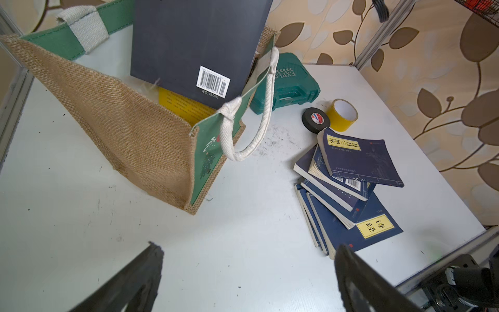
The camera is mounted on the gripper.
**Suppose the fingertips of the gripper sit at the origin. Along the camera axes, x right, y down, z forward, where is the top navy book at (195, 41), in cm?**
(-7.1, -19.2, 13.6)

